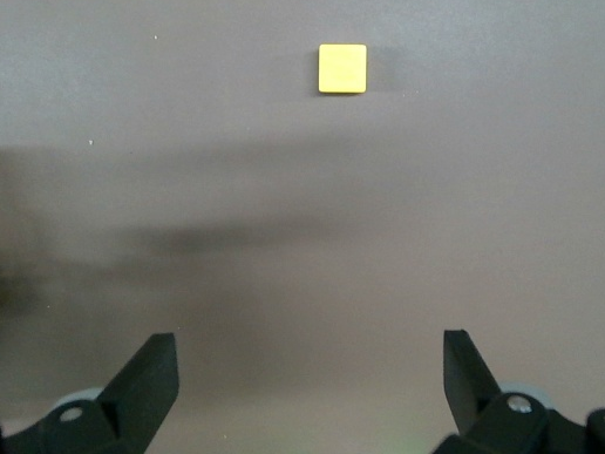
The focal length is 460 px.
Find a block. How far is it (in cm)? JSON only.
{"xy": [342, 68], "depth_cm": 48.3}
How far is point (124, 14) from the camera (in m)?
0.524
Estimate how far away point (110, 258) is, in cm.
58.9
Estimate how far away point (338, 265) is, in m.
0.578
